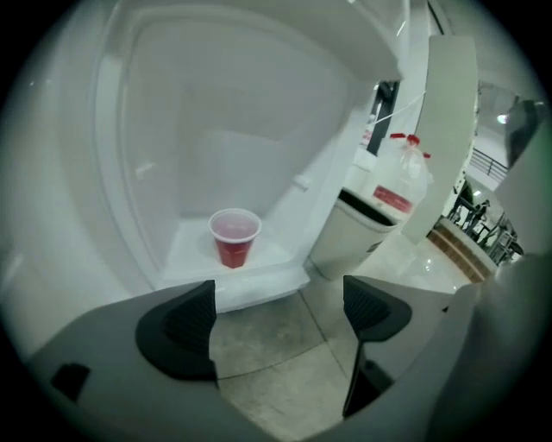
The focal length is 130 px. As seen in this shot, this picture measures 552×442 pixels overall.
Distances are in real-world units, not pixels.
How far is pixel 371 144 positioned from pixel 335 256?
1.186m

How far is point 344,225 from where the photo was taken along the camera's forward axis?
25.6 cm

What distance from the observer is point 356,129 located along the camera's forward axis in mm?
142

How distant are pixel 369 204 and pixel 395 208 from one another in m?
0.208

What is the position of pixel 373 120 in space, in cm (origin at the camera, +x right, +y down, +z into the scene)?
(54.9, -56.5, 53.1)

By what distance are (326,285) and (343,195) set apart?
0.933ft

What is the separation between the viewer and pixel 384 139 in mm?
818

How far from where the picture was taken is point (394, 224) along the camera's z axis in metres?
0.264

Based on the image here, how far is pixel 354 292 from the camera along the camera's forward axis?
0.274ft

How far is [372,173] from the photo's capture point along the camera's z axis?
0.538 meters

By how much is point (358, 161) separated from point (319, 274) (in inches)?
21.52

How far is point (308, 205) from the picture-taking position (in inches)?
8.52

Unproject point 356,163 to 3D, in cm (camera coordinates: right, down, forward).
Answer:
(37.5, -26.6, 53.4)

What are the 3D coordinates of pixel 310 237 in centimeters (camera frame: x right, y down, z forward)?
(6.2, 3.5, 24.3)

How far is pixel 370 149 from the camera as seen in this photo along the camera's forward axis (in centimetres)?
92.1

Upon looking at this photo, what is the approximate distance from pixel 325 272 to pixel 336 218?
0.508ft

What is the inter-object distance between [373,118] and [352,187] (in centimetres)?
45.7

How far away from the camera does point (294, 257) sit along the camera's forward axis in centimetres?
26.1
